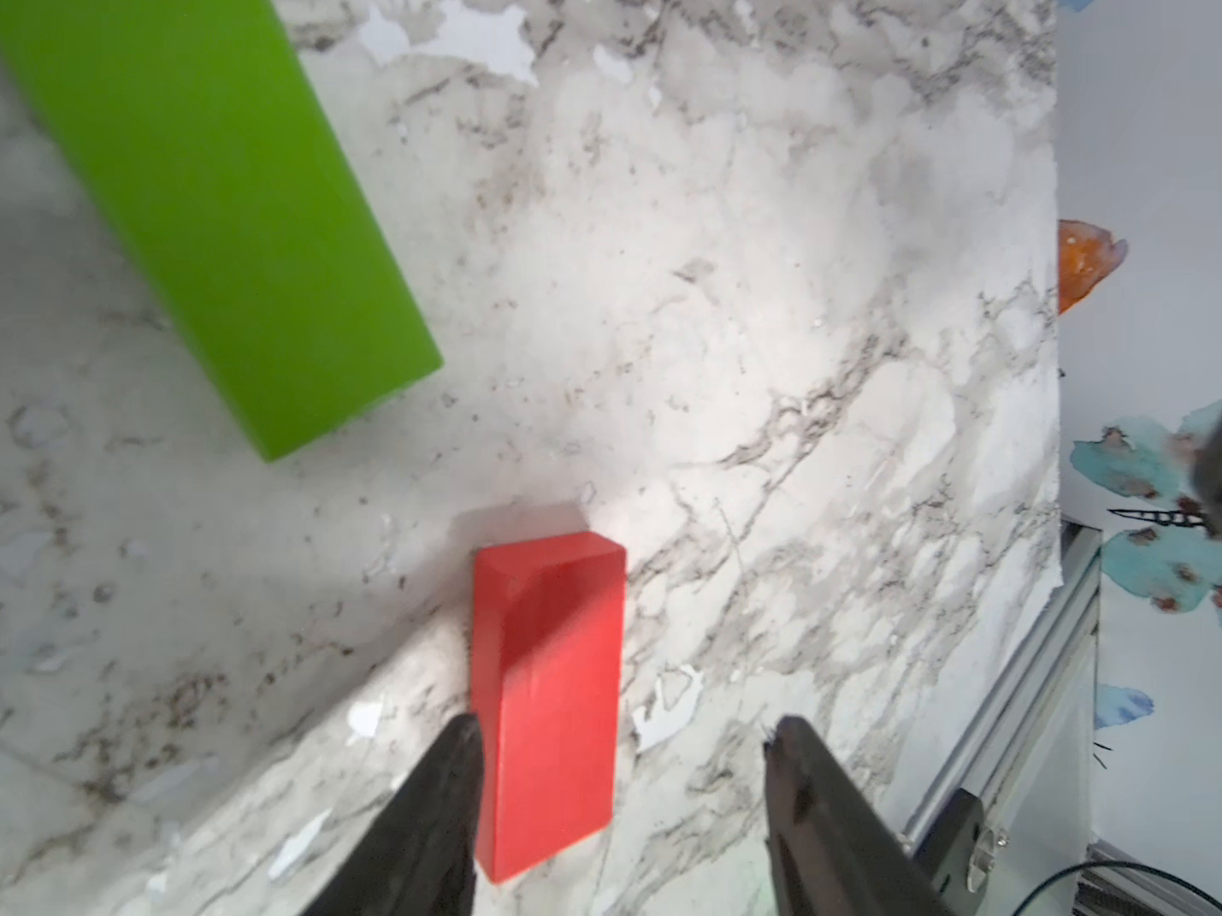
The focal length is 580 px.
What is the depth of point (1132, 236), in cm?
33.7
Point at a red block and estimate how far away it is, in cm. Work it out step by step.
Location: (549, 586)
Opposite edges: (472, 705), (616, 709)
Size in the image = √((616 − 472)² + (709 − 705)²) = 144 px
Actual size ≈ 3.1 cm
Depth = focal length × actual size ÷ size in the image = 580 × 3.1 ÷ 144 = 12.5 cm
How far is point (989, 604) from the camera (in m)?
0.319
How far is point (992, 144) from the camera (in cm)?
25.7
